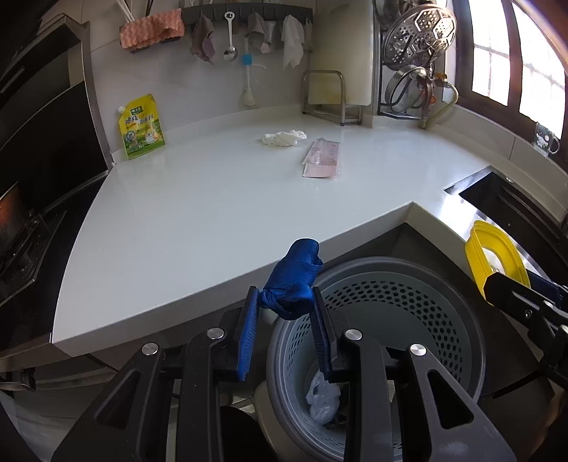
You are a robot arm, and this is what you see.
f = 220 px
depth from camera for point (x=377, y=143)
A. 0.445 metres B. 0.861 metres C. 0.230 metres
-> A.
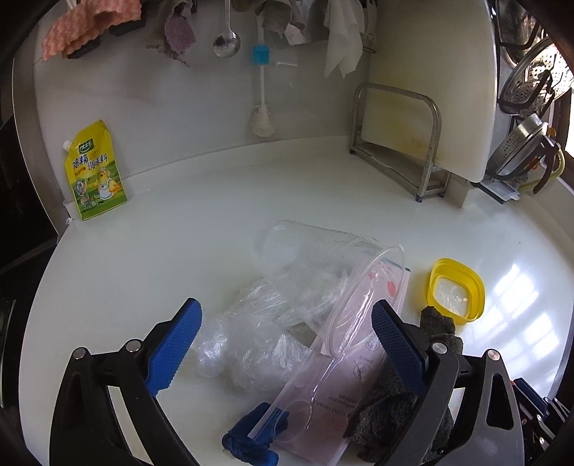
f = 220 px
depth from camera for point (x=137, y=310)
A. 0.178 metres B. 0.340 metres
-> A.
